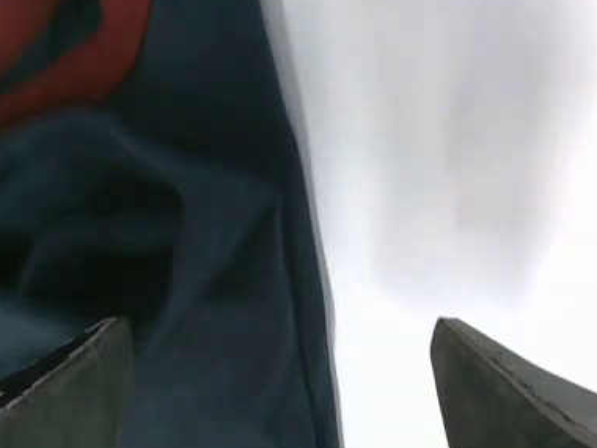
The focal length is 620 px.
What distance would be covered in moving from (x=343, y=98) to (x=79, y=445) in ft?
0.381

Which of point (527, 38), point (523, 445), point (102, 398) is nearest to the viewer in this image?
point (523, 445)

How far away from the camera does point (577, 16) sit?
0.156 metres

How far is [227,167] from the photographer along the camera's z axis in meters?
0.178

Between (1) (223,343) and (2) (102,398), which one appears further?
(1) (223,343)

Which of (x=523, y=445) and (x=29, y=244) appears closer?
(x=523, y=445)

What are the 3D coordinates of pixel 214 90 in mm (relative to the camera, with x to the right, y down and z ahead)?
(-24, -38, 180)

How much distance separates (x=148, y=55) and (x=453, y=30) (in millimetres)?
85

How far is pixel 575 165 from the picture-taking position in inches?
6.40

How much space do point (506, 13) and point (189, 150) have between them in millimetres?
93

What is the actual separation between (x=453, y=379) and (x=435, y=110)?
0.076m

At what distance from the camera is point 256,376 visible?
0.194 metres

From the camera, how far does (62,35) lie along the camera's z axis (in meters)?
0.190

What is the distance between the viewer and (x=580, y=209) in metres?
0.165

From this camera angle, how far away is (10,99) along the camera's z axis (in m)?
0.191

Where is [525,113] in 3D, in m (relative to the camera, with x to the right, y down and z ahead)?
(0.059, -0.028, 0.164)

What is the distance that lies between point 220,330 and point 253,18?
9.3cm

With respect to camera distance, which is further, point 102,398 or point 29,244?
point 29,244

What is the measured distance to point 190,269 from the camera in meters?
0.181

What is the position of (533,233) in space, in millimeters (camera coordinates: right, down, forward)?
(64, 3, 170)

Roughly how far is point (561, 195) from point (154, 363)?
13.2cm

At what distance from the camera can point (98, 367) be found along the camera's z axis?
0.121 m

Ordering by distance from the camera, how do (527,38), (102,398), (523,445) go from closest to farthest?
1. (523,445)
2. (102,398)
3. (527,38)
